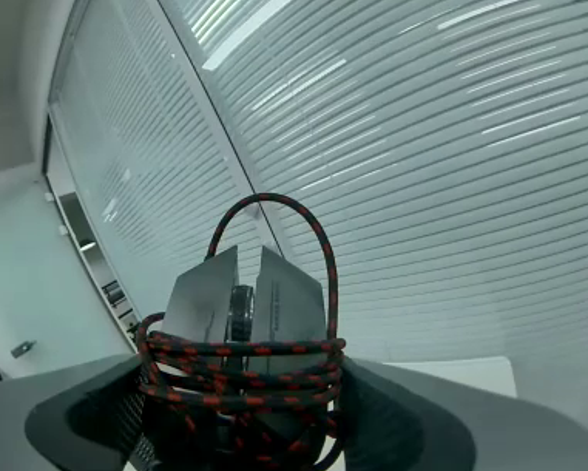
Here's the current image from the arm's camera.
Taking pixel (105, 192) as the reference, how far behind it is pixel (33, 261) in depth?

Approx. 36.2 cm.

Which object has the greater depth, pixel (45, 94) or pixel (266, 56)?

Pixel (45, 94).

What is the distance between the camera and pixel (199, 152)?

Approx. 58.1 cm.

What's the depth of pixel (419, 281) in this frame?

Approx. 48.1 cm.

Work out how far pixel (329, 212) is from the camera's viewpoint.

Approx. 50.9 cm.

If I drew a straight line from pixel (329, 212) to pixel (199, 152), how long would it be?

Approx. 38.1 cm.

